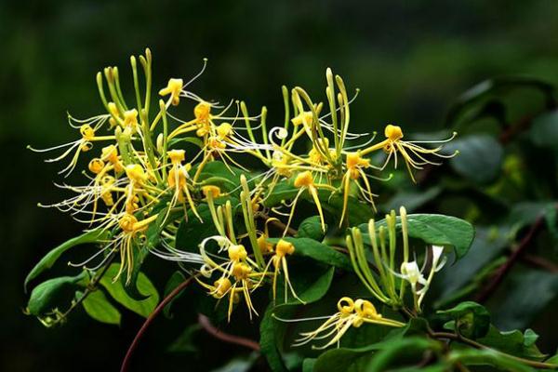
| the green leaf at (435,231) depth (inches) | 18.0 |
